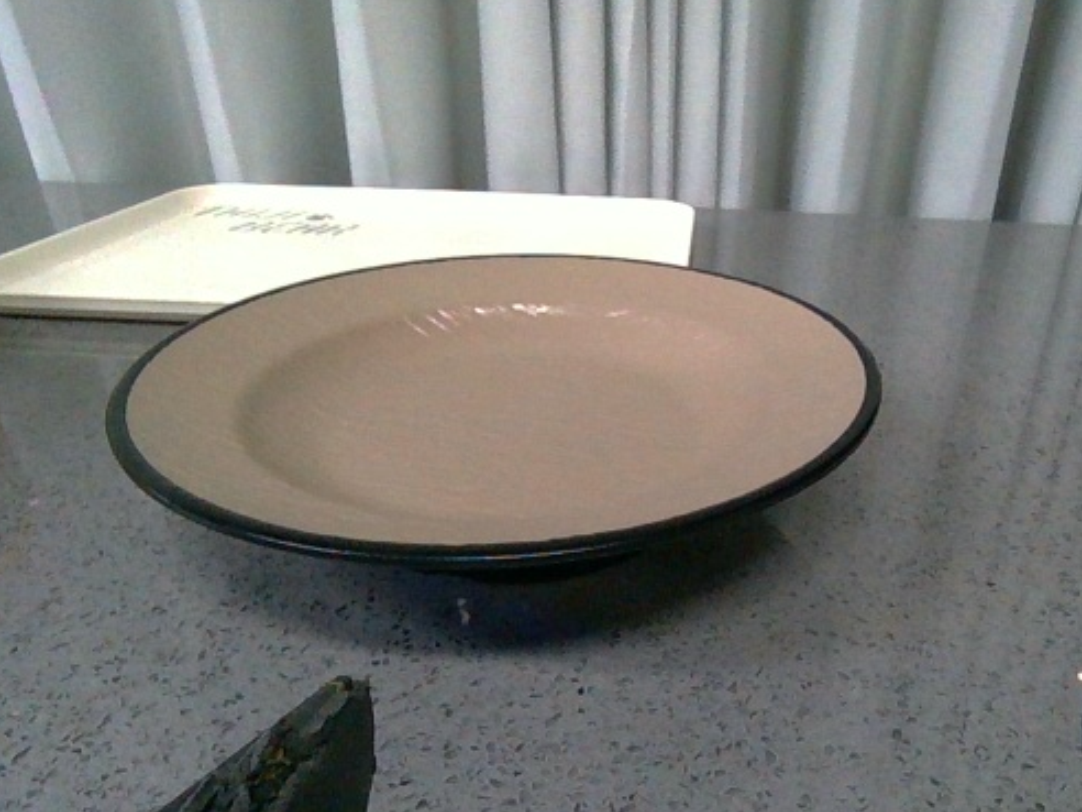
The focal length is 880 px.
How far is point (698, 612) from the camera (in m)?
0.24
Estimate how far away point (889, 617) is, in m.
0.24
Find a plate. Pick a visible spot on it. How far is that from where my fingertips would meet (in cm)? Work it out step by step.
Where the fingertips would meet: at (707, 704), depth ≈ 10.0 cm
Plate: at (493, 401), depth ≈ 31.7 cm
Forward = object depth - fingertip depth = 31.7 - 10.0 = 21.7 cm
Right of the fingertips ≈ -6.0 cm
Down from the fingertips ≈ -6.1 cm
Straight-line distance = √(forward² + right² + down²) = √(21.7² + (-6.0)² + (-6.1)²) = 23.3 cm
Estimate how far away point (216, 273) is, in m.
0.51
